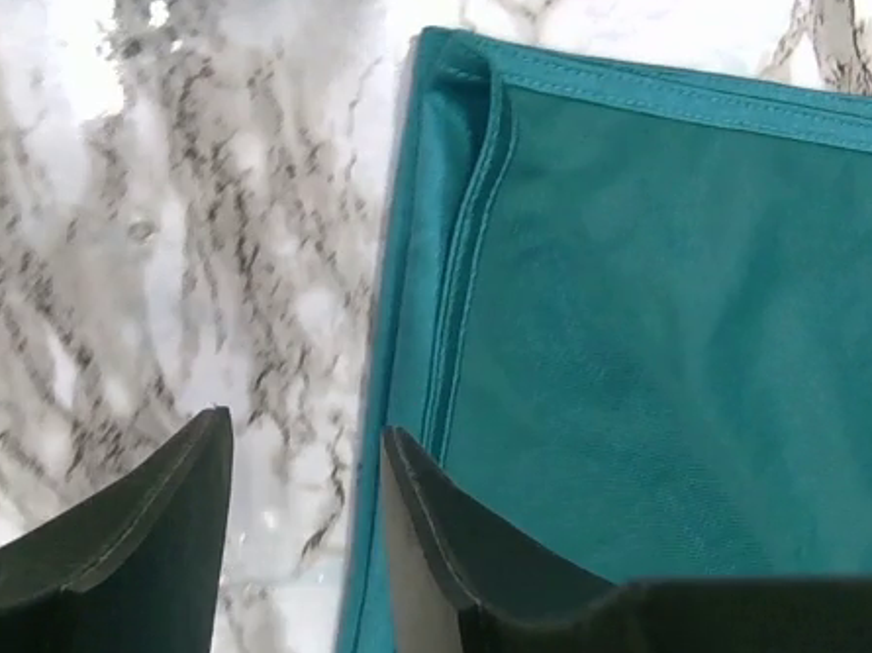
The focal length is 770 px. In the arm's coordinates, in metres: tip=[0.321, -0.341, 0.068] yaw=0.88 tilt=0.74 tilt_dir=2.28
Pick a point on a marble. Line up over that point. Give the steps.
Marble: pixel (49, 128)
Spot straight below the gripper: (279, 395)
Offset right in the image ≈ -0.052 m
Offset up in the image ≈ 0.065 m
Image right, in the arm's axes = (cos(yaw), sin(yaw)) = (cos(0.88), sin(0.88)) = (0.637, 0.771)
Image up, in the arm's axes = (-sin(yaw), cos(yaw)) = (-0.771, 0.637)
Move = offset right × image right + offset up × image up = -0.052 × (0.637, 0.771) + 0.065 × (-0.771, 0.637) = (-0.083, 0.001) m
New position = tip + move = (0.321, -0.341) + (-0.083, 0.001) = (0.238, -0.340) m
Distance to move = √((-0.083)² + 0.001²) = 0.083 m
Lined up to begin with (within 0.02 m)? 0.083 ≥ 0.02, so no
